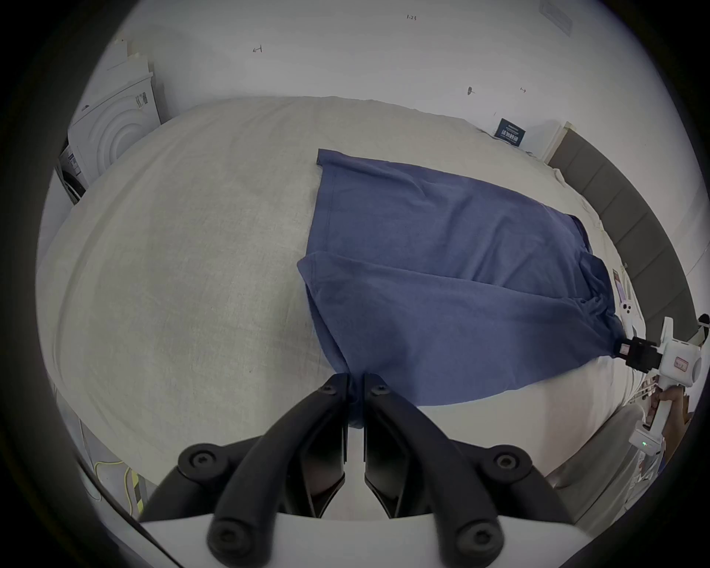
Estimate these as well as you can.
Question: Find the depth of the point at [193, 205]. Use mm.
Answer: approx. 223 mm

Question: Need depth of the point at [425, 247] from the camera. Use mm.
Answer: approx. 225 mm

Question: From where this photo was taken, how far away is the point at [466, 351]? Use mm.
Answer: approx. 168 mm

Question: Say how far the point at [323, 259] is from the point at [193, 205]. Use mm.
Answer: approx. 220 mm

